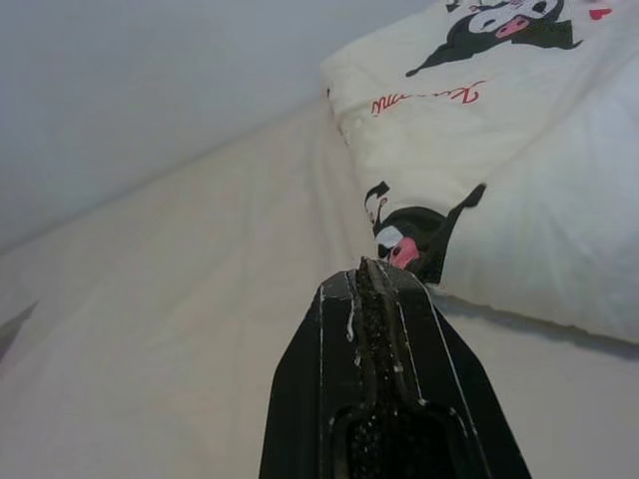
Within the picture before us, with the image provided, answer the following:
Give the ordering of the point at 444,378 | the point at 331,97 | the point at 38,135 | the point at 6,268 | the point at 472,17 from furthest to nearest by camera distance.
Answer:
the point at 6,268, the point at 38,135, the point at 331,97, the point at 472,17, the point at 444,378

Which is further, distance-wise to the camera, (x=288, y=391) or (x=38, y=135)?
(x=38, y=135)

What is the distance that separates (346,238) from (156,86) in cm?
60.1

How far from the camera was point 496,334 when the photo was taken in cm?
29.8

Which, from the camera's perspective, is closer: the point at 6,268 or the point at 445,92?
the point at 445,92

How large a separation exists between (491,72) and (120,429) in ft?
1.851

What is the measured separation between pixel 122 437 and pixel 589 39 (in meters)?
0.641

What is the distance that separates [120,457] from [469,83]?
1.782 ft

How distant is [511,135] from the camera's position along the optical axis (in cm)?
37.0

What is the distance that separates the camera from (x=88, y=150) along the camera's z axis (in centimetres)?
86.4

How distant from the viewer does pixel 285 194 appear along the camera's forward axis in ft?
1.954

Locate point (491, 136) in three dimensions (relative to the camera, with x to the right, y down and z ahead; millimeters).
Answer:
(161, -102, 382)

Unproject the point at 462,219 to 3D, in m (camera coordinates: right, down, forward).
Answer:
(0.102, -0.017, 0.293)

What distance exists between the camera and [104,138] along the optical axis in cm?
85.2

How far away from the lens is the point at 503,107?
407 mm

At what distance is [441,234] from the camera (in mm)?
308

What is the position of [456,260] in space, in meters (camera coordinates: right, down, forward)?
(0.099, 0.014, 0.299)

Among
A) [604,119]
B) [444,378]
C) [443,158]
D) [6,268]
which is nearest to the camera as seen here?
[444,378]

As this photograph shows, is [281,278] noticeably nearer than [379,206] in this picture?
No

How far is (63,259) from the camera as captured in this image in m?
0.825

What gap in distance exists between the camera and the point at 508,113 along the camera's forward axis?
1.302ft

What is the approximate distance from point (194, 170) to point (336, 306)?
83.3cm

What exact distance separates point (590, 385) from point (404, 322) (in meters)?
0.250
